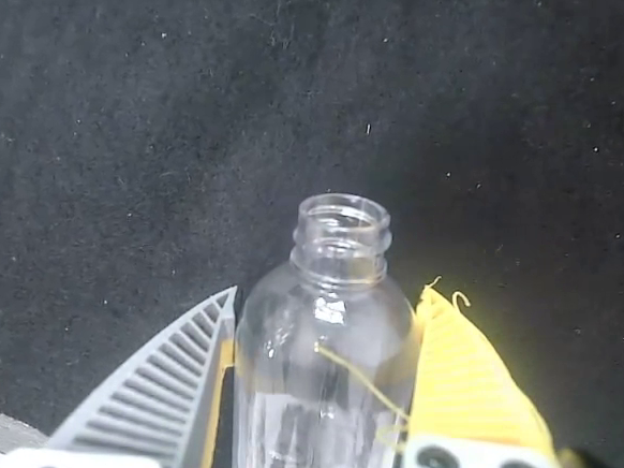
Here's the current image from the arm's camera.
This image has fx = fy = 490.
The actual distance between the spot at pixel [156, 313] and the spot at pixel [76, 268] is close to 0.034 m.
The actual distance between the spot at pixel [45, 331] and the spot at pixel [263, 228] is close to 0.100 m.
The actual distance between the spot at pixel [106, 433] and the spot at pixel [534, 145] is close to 0.150 m.
